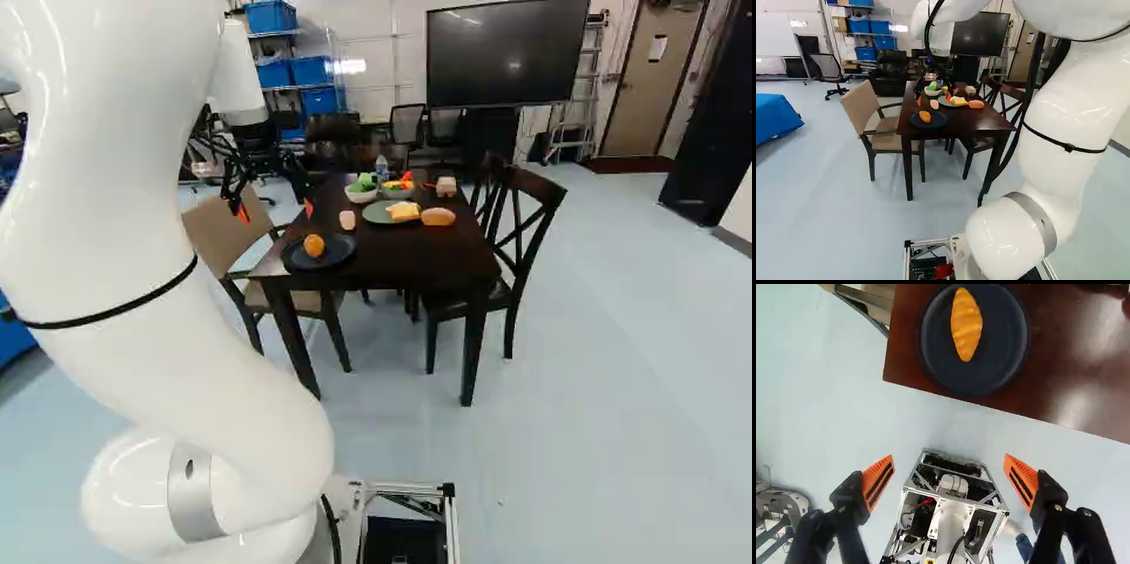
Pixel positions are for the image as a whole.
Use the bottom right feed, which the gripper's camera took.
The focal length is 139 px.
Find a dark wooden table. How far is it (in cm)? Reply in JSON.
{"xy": [1042, 371], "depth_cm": 35.6}
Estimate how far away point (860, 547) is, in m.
0.08
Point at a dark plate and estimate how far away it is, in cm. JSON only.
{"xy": [1001, 354], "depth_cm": 34.5}
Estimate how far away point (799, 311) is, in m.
0.92
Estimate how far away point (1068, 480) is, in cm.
122.1
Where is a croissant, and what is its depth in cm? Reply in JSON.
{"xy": [967, 324], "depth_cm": 29.2}
